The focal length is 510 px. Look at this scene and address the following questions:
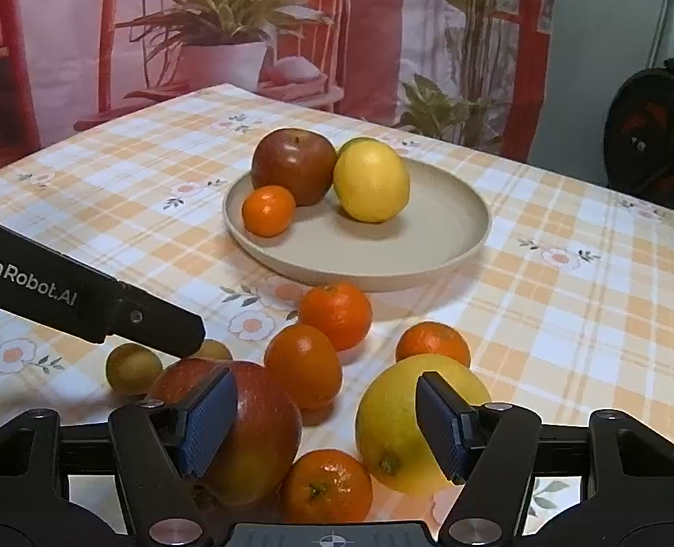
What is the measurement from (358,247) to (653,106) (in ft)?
4.14

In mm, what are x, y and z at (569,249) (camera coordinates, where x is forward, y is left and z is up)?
(378, -186, 18)

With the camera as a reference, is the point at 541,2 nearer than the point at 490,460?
No

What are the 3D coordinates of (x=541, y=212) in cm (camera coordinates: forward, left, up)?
(43.2, -18.4, 5.4)

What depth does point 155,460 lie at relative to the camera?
0.247 feet

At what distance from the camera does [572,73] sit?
4.504 feet

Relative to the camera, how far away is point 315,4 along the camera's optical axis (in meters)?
0.76

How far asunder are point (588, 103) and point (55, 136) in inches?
58.56

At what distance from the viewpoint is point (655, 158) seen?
118.2 cm

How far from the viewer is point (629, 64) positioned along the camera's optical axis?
1.36 m

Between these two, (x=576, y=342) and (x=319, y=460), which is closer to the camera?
(x=319, y=460)

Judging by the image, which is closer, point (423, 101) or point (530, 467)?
point (530, 467)

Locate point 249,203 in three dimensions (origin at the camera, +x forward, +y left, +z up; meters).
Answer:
(0.354, 0.062, 0.049)

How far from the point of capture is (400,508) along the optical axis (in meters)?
0.20

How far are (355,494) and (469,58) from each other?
3.132 ft

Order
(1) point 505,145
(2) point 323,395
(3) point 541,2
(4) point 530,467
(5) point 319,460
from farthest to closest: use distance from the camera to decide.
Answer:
(1) point 505,145, (3) point 541,2, (2) point 323,395, (5) point 319,460, (4) point 530,467

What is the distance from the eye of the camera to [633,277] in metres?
0.35

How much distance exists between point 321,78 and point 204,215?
0.54m

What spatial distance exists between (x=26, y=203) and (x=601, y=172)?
1.68 meters

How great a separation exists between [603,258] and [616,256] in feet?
0.06

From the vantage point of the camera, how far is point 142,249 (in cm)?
35.7

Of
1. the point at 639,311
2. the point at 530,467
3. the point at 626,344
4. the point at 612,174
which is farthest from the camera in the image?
the point at 612,174

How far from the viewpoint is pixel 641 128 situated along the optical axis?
122.6 cm
